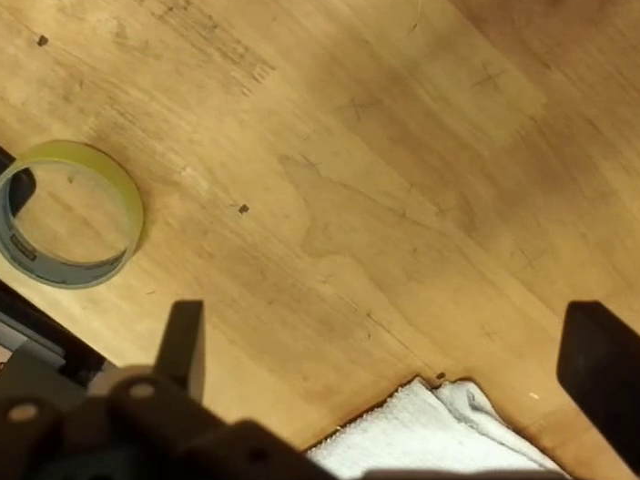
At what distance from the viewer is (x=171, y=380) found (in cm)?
11.9

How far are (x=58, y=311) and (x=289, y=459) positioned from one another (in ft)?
1.215

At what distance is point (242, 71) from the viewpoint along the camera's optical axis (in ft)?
1.110

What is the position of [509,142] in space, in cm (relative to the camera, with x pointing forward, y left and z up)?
(34.6, -9.5, 4.9)

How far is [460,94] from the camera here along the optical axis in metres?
0.337

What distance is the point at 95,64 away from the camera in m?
0.341

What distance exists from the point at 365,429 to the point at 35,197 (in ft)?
0.814

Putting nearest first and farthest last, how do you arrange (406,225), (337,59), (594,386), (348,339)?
(594,386), (337,59), (406,225), (348,339)

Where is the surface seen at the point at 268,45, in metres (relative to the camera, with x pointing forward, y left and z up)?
(0.331, 0.026, 0.097)

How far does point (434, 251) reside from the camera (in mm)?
378

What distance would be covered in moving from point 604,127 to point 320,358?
20.5cm

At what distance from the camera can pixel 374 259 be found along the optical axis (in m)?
0.383

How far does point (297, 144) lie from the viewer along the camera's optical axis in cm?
35.5

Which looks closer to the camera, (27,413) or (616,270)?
(27,413)

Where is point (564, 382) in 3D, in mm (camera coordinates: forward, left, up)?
(165, -57, -34)

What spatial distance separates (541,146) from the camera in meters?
0.346

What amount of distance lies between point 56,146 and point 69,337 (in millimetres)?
635

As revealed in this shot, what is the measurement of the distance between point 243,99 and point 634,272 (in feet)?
0.747

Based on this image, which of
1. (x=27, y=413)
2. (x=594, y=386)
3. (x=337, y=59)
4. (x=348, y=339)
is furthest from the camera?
(x=348, y=339)

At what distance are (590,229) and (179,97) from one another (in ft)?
0.743

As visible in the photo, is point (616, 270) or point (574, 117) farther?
point (616, 270)

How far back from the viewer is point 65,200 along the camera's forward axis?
1.251 feet
